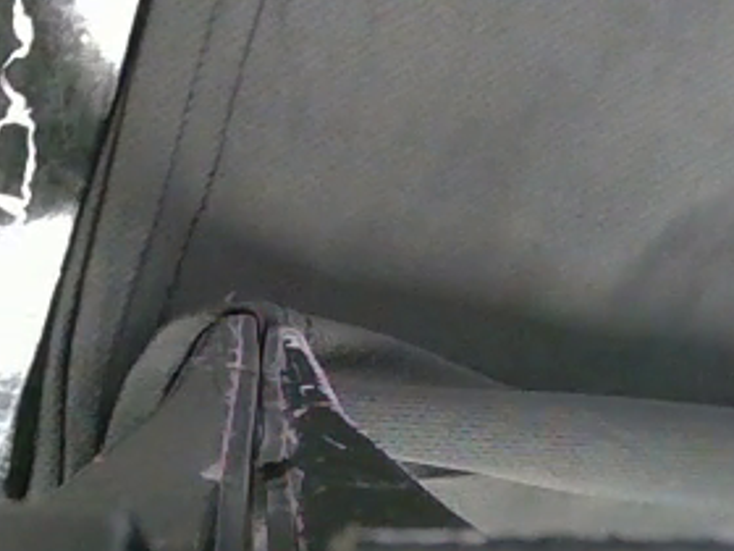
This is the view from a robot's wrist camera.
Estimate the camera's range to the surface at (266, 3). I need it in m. 0.165 meters
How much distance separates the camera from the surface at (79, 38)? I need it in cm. 15.5 centimeters
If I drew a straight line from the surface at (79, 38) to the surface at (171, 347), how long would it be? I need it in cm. 5.7 centimeters
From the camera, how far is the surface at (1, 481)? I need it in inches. 7.3 inches
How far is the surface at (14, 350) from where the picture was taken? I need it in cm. 17.4 centimeters
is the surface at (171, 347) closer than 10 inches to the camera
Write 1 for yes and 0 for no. 1
